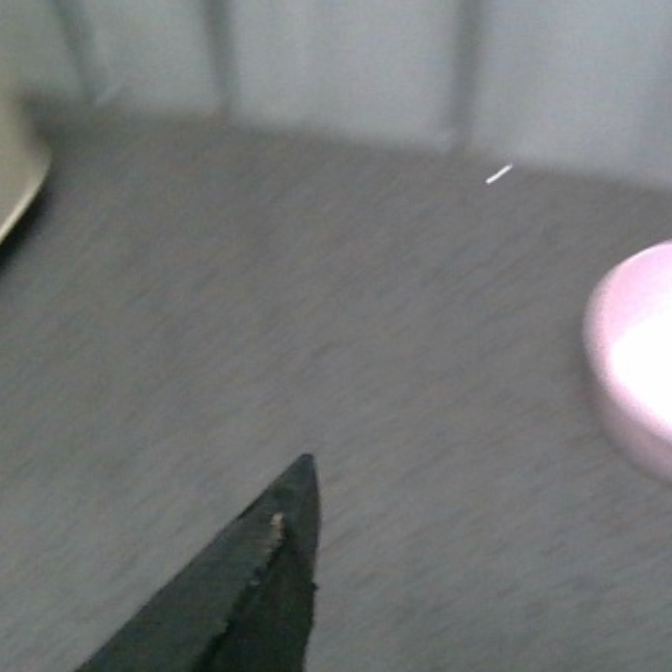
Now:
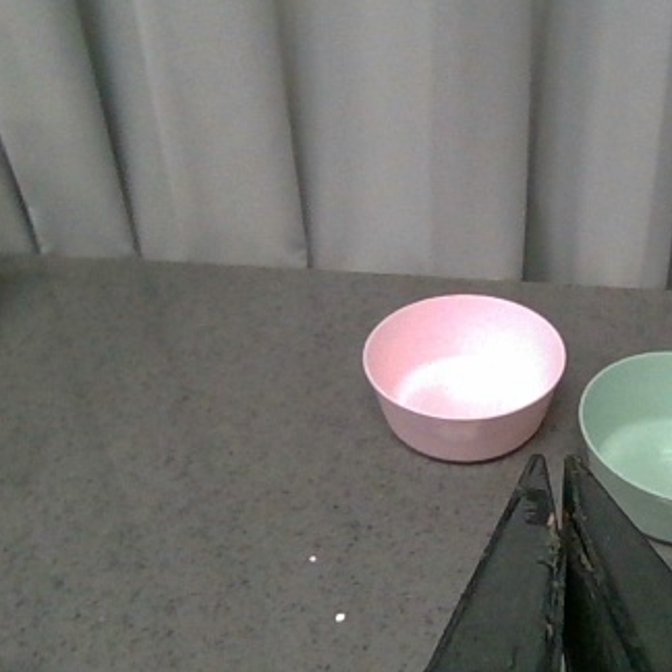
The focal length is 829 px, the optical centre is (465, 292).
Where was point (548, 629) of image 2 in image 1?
on the gripper
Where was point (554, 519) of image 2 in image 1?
on the gripper
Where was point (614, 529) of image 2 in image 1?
on the gripper
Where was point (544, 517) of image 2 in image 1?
on the gripper
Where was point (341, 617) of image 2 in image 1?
out of view
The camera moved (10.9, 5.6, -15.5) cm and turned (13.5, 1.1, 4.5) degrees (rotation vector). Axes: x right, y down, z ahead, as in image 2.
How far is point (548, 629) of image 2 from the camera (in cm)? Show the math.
Match in image 1: it moves with the camera, so can't triangulate
Depth by eye ≈ 7.2 cm
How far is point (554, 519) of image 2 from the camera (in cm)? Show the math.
Match in image 1: it moves with the camera, so can't triangulate
Depth by eye ≈ 8.7 cm
